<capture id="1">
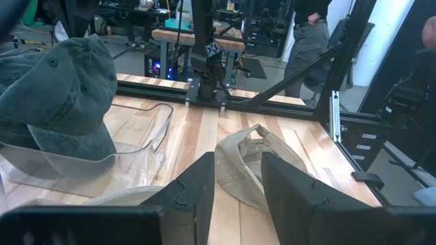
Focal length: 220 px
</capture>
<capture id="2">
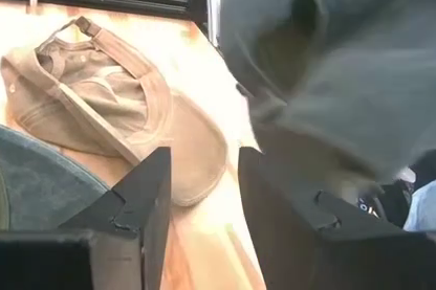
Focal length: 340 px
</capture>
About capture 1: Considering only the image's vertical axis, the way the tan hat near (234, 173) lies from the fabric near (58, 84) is down.
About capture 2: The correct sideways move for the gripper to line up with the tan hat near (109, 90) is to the left.
